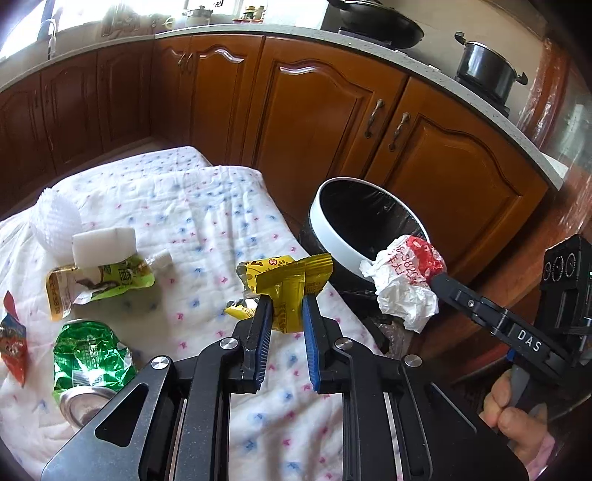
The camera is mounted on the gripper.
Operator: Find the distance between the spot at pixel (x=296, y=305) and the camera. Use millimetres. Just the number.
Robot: 124
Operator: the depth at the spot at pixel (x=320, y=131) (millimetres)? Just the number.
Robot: 587
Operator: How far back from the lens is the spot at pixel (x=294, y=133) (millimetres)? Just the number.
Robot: 641
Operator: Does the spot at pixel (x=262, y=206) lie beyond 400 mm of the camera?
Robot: No.
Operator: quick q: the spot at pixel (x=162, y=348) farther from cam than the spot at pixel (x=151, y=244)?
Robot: No.
